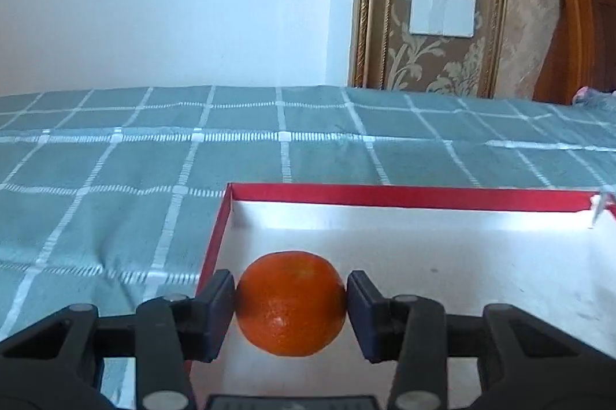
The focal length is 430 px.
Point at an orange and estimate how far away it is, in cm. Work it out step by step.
Location: (289, 294)
Opposite edges: (290, 251), (290, 356)
Apparent span = 356 - 251 = 105 px
Actual span ≈ 3.6 cm
Distance from the camera = focal length × actual span / apparent span = 430 × 3.6 / 105 = 14.7 cm
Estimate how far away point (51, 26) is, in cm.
66.6
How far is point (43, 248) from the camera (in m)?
0.27
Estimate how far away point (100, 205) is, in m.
0.32
